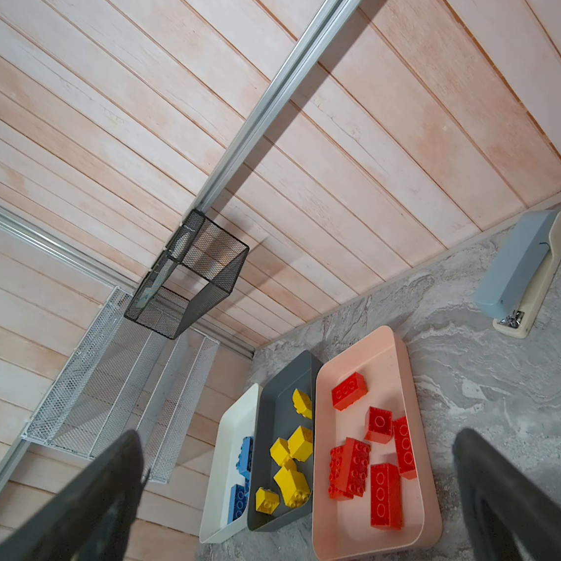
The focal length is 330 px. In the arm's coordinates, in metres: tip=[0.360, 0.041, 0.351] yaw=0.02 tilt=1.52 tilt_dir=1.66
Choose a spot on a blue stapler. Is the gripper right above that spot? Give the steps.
Blue stapler: pixel (512, 287)
Where the gripper would land: right of the picture
Error right in the picture ≈ 0.053 m (measured in the arm's xy plane; from this camera angle, the point appears left of the landing spot)
Error up in the picture ≈ 0.249 m
Picture right, in the arm's axes = (cos(yaw), sin(yaw)) = (cos(0.02), sin(0.02)) = (1.000, 0.020)
Picture up, in the arm's axes = (-sin(yaw), cos(yaw)) = (-0.020, 1.000)
Move = error right × picture right + error up × picture up = 0.053 × (1.000, 0.020) + 0.249 × (-0.020, 1.000) = (0.048, 0.250) m
Target = tip + move = (0.360, 0.041) + (0.048, 0.250) = (0.408, 0.291) m
Length of the move = √(0.048² + 0.250²) = 0.255 m
Lined up (within 0.02 m)? 0.255 ≥ 0.02, so no
